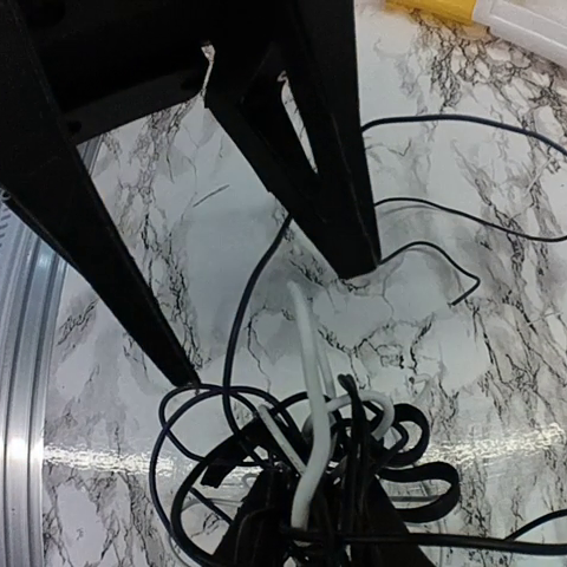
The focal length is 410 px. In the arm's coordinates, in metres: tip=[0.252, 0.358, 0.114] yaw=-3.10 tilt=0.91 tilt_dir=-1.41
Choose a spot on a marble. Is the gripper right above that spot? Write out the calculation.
Marble: pixel (554, 383)
Going straight down, the gripper lands at: (317, 486)
Offset right in the image ~ 0.113 m
Offset up in the image ~ 0.035 m
Image right, in the arm's axes = (cos(yaw), sin(yaw)) = (cos(-3.10), sin(-3.10)) = (-0.999, -0.042)
Image up, in the arm's axes = (-sin(yaw), cos(yaw)) = (0.042, -0.999)
Move = offset right * image right + offset up * image up = 0.113 * (-0.999, -0.042) + 0.035 * (0.042, -0.999) = (-0.111, -0.040) m
New position = tip + move = (0.252, 0.358) + (-0.111, -0.040) = (0.141, 0.318) m
Distance to move = sqrt((-0.111)**2 + (-0.040)**2) = 0.118 m
Lined up (within 0.02 m)? 0.118 >= 0.02, so no
